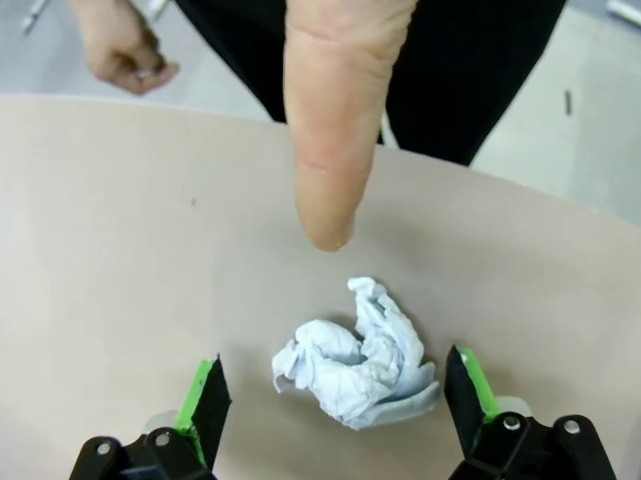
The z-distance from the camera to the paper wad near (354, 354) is 13.7 centimeters.
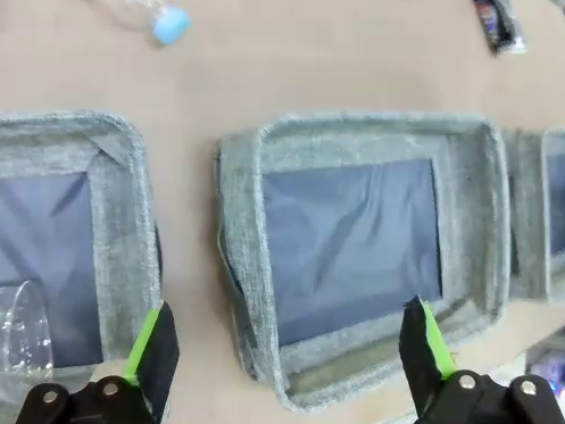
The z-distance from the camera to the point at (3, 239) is 27.0 centimeters.
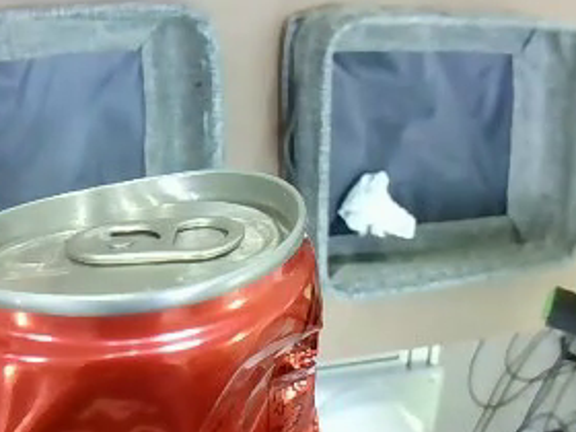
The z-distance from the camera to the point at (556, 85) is 69.2 centimeters.
